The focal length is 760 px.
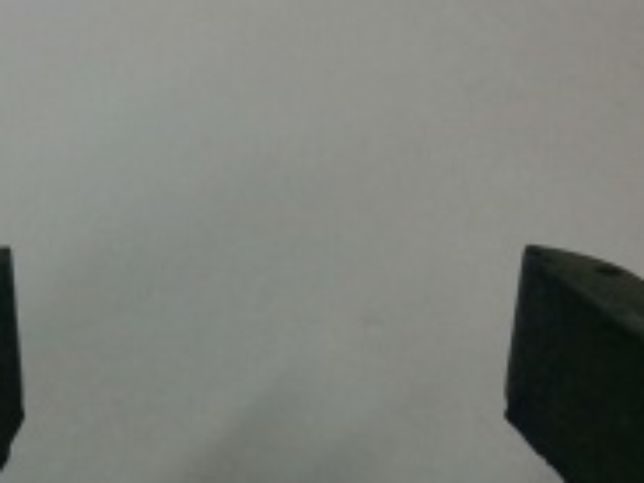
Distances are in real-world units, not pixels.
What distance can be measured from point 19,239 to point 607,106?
141 millimetres

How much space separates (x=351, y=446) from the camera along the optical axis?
0.142 metres

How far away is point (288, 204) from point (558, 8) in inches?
3.74

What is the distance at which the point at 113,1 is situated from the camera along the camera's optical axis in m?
0.212

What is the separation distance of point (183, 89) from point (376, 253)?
6.8cm

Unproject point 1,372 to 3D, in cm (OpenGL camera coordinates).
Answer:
(-3.8, -1.6, -8.6)

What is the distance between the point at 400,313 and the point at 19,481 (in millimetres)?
81

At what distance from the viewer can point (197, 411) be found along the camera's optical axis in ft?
0.473

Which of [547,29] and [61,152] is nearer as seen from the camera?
[61,152]

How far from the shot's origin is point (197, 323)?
155 millimetres

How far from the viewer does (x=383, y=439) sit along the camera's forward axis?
143mm

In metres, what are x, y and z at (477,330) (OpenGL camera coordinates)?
(0.030, -0.018, -0.156)

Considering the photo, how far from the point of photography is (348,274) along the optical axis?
0.163m

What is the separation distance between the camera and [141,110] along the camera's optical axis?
0.188 meters

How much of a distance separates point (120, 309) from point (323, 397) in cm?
4.6

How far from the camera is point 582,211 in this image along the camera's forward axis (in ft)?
0.570

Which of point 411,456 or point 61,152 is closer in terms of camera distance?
point 411,456

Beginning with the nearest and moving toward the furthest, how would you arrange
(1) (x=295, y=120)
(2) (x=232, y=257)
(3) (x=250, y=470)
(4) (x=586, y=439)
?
(4) (x=586, y=439) < (3) (x=250, y=470) < (2) (x=232, y=257) < (1) (x=295, y=120)

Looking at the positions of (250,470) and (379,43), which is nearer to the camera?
(250,470)

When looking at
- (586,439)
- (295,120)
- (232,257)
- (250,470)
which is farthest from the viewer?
(295,120)

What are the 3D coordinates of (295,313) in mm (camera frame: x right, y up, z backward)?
(-6, -15, -157)

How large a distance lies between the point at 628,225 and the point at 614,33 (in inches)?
2.40

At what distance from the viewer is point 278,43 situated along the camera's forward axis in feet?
0.664
